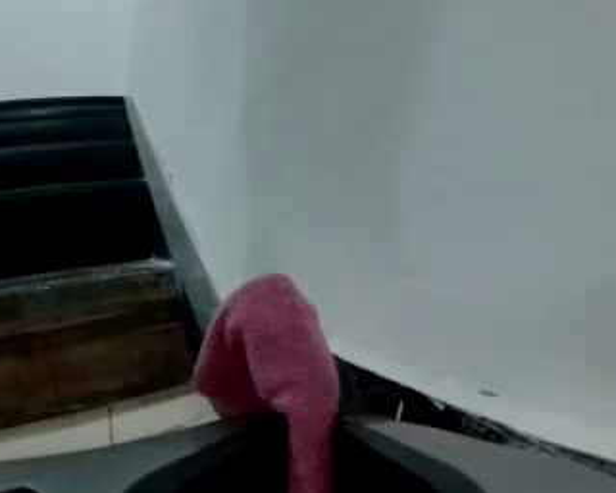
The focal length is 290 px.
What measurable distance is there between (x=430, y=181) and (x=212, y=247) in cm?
26.7

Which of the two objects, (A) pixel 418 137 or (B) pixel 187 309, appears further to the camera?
(B) pixel 187 309

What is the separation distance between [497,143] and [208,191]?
0.998 ft

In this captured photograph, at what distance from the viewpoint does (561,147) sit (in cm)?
7.4

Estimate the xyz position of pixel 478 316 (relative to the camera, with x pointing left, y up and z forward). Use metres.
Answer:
(-0.066, -0.027, 0.100)

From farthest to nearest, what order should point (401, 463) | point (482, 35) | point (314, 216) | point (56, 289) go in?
point (56, 289)
point (314, 216)
point (482, 35)
point (401, 463)

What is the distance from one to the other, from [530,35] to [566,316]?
10.0 cm

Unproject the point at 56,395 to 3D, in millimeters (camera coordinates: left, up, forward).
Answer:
(279, -161, 235)

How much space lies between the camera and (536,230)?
8.3cm

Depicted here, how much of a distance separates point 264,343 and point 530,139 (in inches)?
4.68

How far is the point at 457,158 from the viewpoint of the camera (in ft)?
0.346

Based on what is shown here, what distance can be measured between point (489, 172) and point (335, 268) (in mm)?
96

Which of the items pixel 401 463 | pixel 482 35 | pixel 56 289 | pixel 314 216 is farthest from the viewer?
pixel 56 289

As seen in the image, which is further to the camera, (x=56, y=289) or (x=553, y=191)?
(x=56, y=289)

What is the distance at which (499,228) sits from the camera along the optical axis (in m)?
0.094

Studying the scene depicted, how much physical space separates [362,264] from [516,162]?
8.6cm

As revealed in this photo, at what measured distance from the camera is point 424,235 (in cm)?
12.0

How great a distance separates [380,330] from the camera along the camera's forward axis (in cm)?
14.0

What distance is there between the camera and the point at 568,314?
7.4 centimetres

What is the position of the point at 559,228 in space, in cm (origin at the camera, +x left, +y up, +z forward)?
(-8.2, 0.7, 7.7)

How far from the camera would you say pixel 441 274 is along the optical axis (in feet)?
0.371

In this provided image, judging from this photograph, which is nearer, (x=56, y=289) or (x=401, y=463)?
(x=401, y=463)

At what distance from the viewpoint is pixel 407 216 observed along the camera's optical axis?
126 mm
